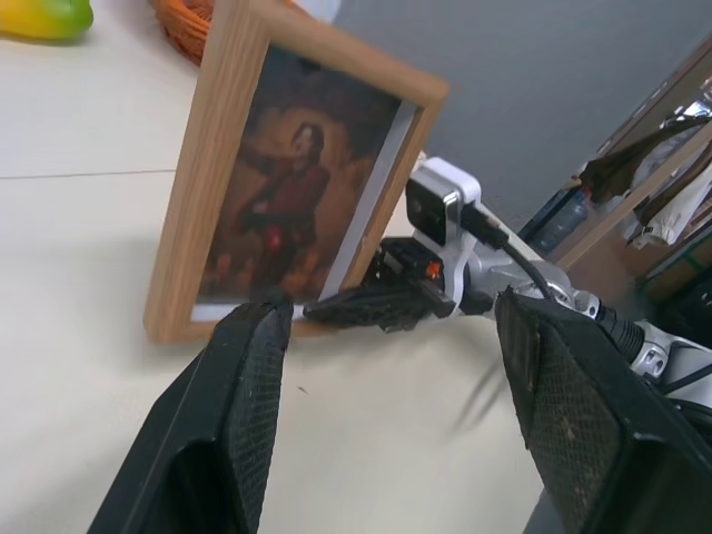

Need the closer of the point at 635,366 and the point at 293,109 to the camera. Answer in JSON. {"answer": "point at 293,109"}
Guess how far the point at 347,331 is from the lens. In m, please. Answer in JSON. {"answer_m": 0.323}
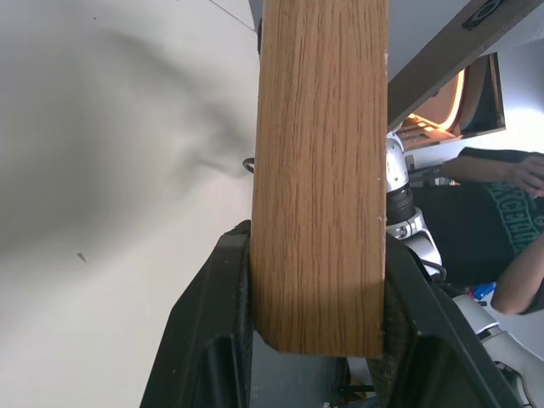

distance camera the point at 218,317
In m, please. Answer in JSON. {"answer_m": 0.060}
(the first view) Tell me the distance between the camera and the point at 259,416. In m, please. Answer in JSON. {"answer_m": 0.075}
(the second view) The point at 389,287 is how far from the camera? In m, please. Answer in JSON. {"answer_m": 0.067}
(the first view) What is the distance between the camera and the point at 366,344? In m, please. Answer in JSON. {"answer_m": 0.323}
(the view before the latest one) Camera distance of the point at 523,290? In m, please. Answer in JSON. {"answer_m": 0.331}
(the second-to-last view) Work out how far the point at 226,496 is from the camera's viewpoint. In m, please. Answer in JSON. {"answer_m": 0.064}
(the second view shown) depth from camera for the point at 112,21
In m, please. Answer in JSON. {"answer_m": 0.239}
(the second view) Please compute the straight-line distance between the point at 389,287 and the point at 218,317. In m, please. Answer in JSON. {"answer_m": 0.034}
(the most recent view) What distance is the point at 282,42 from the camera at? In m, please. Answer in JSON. {"answer_m": 0.077}
